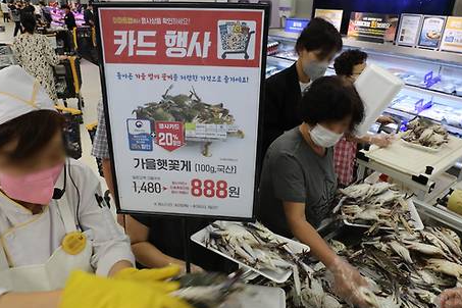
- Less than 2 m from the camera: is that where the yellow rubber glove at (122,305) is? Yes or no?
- Yes
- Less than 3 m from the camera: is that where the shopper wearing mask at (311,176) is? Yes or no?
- Yes
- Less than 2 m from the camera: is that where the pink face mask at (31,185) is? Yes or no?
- Yes
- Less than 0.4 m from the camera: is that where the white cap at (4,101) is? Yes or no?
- No
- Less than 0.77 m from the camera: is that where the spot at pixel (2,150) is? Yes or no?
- No
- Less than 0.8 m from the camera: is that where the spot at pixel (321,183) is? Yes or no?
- No
